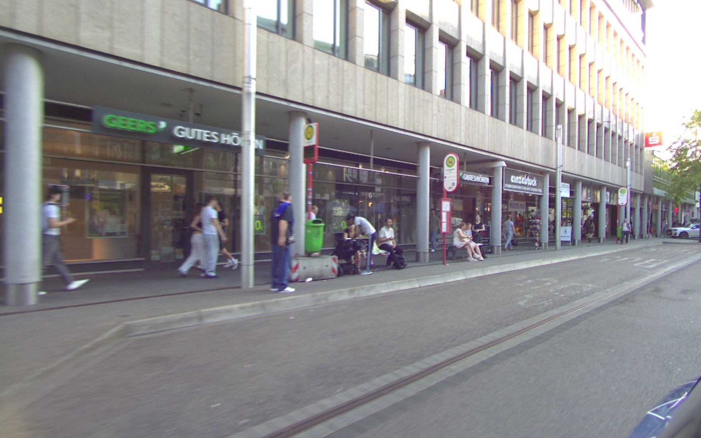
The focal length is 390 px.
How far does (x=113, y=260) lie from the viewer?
9.47 metres

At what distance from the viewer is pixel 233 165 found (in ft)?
49.0

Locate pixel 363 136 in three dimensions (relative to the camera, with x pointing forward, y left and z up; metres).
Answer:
(12.48, -0.42, 2.53)

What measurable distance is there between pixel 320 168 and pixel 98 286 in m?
9.88

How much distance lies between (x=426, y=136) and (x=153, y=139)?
808 centimetres

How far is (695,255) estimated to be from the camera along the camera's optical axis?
18558 millimetres

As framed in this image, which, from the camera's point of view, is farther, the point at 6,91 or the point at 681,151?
the point at 681,151

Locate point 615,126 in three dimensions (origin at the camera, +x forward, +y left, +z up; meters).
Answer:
(26.82, -18.02, 6.06)

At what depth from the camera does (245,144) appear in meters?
7.65

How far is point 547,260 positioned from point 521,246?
273 inches

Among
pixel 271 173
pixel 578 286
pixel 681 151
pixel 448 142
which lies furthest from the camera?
pixel 681 151

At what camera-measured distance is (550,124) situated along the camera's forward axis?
19665 millimetres

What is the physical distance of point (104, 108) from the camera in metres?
6.65

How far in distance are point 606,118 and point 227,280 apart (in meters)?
26.5

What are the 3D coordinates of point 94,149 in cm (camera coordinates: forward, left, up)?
(935, 618, 161)

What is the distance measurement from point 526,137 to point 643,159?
78.0 feet

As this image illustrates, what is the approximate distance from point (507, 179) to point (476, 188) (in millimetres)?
7718

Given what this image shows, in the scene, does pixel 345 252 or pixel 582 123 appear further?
pixel 582 123

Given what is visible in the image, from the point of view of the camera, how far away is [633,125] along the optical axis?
30.1 m

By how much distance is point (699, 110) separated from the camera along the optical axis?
30838 mm

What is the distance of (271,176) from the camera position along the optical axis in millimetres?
12373

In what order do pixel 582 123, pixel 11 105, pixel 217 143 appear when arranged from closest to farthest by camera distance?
pixel 11 105
pixel 217 143
pixel 582 123

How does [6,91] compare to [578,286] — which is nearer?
[6,91]
